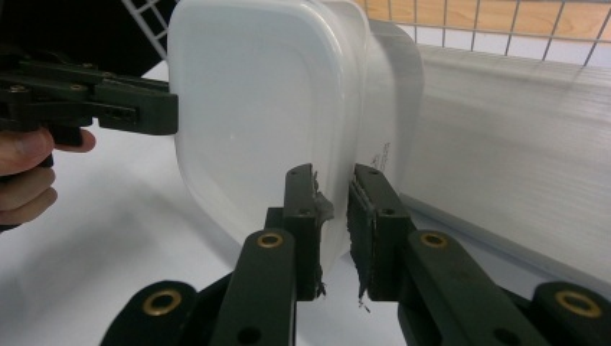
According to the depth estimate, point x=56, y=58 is 19 cm from the camera.
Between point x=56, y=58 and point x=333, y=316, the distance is 23 cm.
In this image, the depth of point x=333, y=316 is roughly 18 cm.
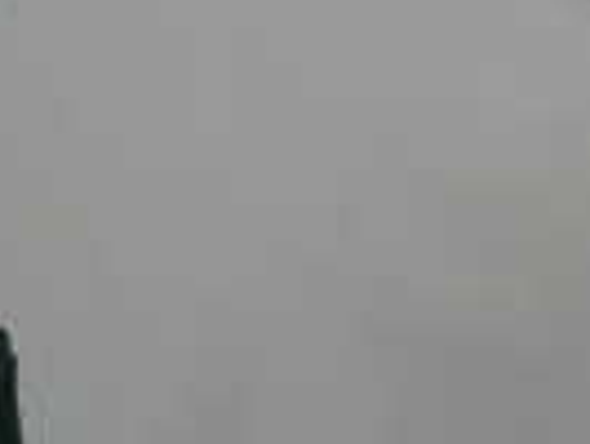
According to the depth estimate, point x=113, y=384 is 17 cm from the camera.
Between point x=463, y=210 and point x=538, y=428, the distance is 5 cm.
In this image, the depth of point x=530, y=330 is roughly 16 cm.
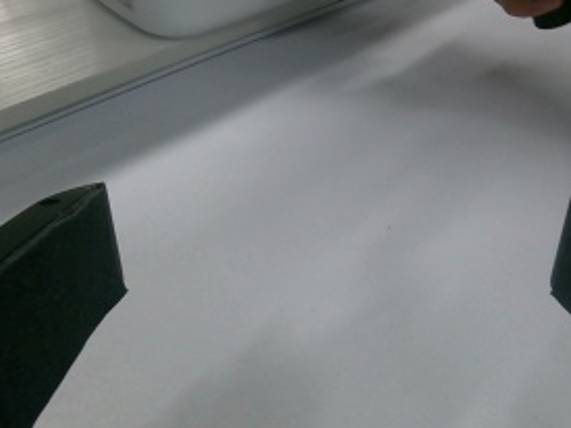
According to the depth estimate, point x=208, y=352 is 14 cm from the camera.
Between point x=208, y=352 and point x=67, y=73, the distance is 14 cm.
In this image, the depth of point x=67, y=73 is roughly 21 cm.
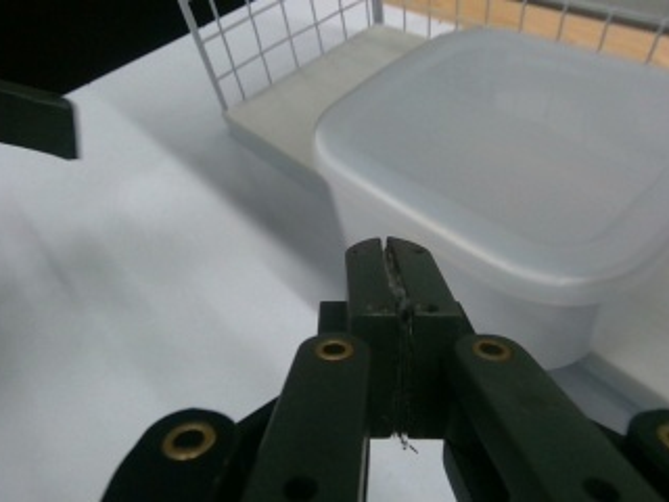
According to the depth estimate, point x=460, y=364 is 7 cm from the camera.
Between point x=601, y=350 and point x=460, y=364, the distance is 13 cm.
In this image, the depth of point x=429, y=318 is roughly 8 cm.
